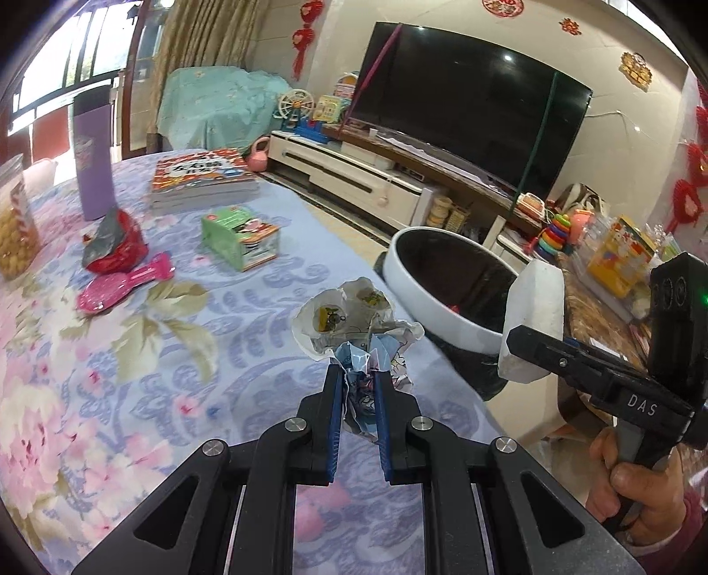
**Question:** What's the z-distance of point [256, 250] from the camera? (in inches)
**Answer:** The z-distance from the camera to point [256, 250] is 9.7 in.

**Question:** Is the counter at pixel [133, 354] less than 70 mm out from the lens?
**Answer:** no

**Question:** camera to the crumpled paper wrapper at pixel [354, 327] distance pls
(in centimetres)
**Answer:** The crumpled paper wrapper at pixel [354, 327] lies at roughly 13.8 cm from the camera.

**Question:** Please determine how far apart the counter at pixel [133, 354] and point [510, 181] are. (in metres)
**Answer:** A string stretched from the counter at pixel [133, 354] to point [510, 181] would measure 1.411 m.

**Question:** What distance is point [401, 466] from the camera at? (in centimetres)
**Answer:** Relative to the camera, point [401, 466] sits at a depth of 6.5 cm.

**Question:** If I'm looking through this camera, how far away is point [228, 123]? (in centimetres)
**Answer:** The range from the camera to point [228, 123] is 126.6 cm.

